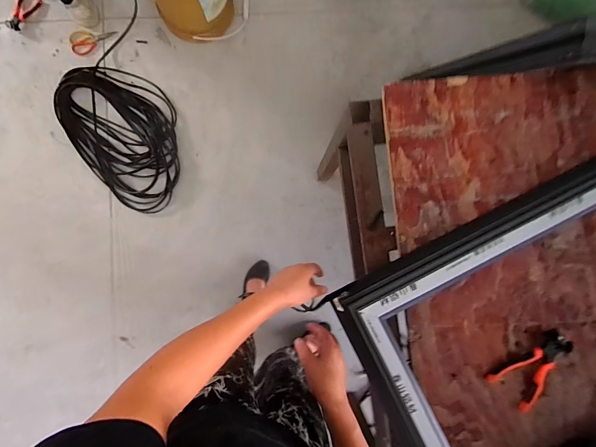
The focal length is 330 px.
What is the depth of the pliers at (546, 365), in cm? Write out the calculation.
Edges: (573, 345), (517, 407)
True span across the line of sight: about 16.2 cm
Apparent span = sqrt((573 - 517)^2 + (407 - 345)^2) = 84 px
Distance from the camera = focal length * true span / apparent span = 330 * 16.2 / 84 = 63.6 cm
